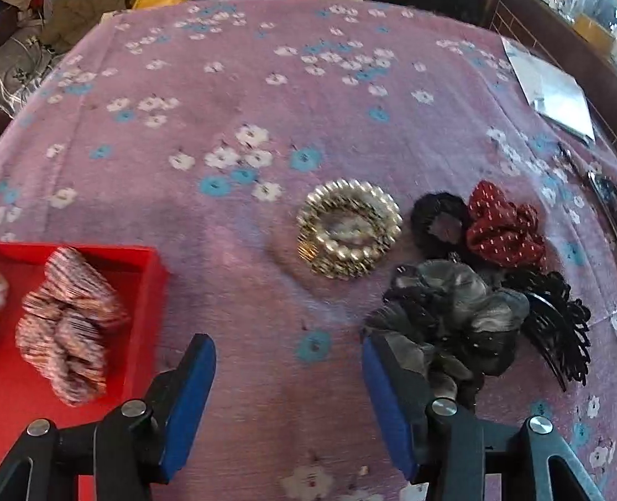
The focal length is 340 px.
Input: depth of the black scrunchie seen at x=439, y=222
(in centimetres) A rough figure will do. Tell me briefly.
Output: That's 26 cm.
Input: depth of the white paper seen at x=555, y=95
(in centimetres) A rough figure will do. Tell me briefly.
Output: That's 39 cm.
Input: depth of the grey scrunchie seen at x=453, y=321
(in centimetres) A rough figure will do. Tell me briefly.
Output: That's 18 cm.
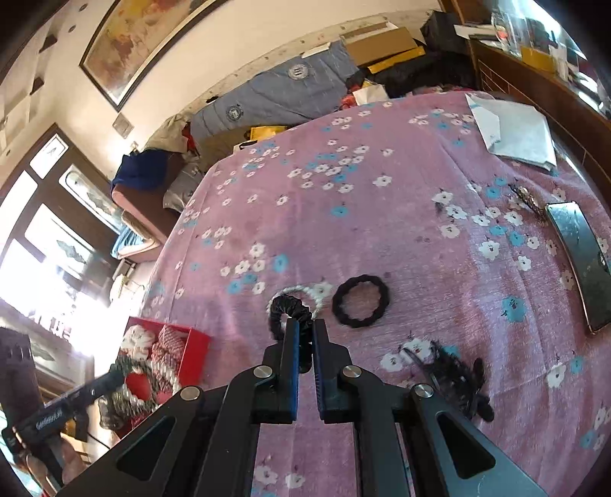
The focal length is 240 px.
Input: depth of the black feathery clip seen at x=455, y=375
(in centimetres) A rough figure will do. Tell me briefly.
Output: That's 13 cm.
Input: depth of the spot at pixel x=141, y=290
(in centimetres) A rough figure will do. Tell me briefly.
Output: That's 219 cm.
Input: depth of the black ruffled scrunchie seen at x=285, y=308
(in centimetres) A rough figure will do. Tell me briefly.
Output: That's 14 cm.
